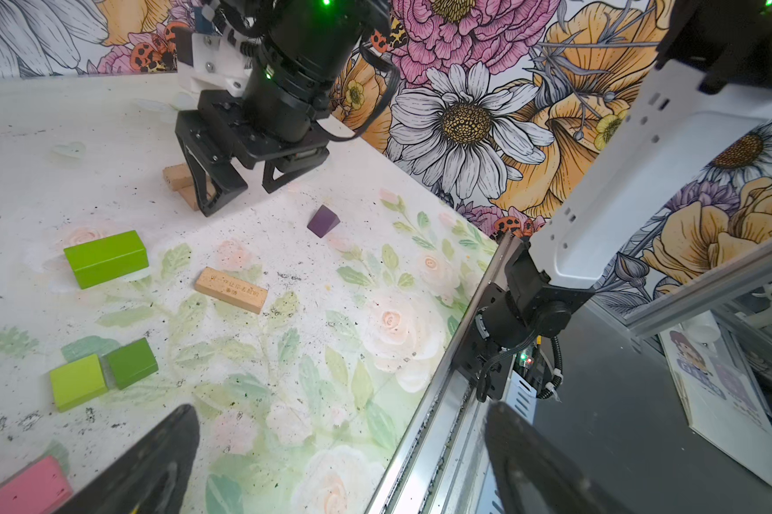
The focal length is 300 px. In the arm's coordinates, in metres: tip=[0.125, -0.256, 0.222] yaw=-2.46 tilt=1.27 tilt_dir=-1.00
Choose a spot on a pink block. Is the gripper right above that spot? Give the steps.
Pink block: at (19, 503)
Where the gripper would land: (251, 513)
Offset right in the image ~ -0.147 m
Offset up in the image ~ 0.000 m
Image right, in the arm's axes = (cos(yaw), sin(yaw)) = (cos(-2.46), sin(-2.46)) = (-0.777, -0.630)
Image up, in the arm's axes = (-sin(yaw), cos(yaw)) = (0.630, -0.777)
Move = offset right * image right + offset up * image up = -0.147 * (-0.777, -0.630) + 0.000 * (0.630, -0.777) = (0.114, 0.093) m
New position = tip + move = (0.125, -0.256) + (0.114, 0.093) = (0.239, -0.163) m
Distance to move = sqrt(0.114**2 + 0.093**2) = 0.147 m
Lined up (within 0.02 m)? 0.147 >= 0.02, so no
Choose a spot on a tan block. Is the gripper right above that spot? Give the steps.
Tan block: at (230, 289)
Where the gripper would land: (251, 513)
Offset right in the image ~ -0.063 m
Offset up in the image ~ 0.178 m
Image right, in the arm's axes = (cos(yaw), sin(yaw)) = (cos(-2.46), sin(-2.46)) = (-0.777, -0.630)
Image up, in the arm's axes = (-sin(yaw), cos(yaw)) = (0.630, -0.777)
Move = offset right * image right + offset up * image up = -0.063 * (-0.777, -0.630) + 0.178 * (0.630, -0.777) = (0.161, -0.099) m
New position = tip + move = (0.125, -0.256) + (0.161, -0.099) = (0.286, -0.355) m
Distance to move = sqrt(0.161**2 + (-0.099)**2) = 0.189 m
Lined up (within 0.02 m)? 0.189 >= 0.02, so no
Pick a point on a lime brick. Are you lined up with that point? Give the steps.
Lime brick: at (113, 257)
Where the gripper would land: (251, 513)
Offset right in the image ~ -0.175 m
Offset up in the image ~ 0.177 m
Image right, in the arm's axes = (cos(yaw), sin(yaw)) = (cos(-2.46), sin(-2.46)) = (-0.777, -0.630)
Image up, in the arm's axes = (-sin(yaw), cos(yaw)) = (0.630, -0.777)
Move = offset right * image right + offset up * image up = -0.175 * (-0.777, -0.630) + 0.177 * (0.630, -0.777) = (0.247, -0.027) m
New position = tip + move = (0.125, -0.256) + (0.247, -0.027) = (0.372, -0.283) m
Distance to move = sqrt(0.247**2 + (-0.027)**2) = 0.248 m
Lined up (within 0.02 m)? 0.248 >= 0.02, so no
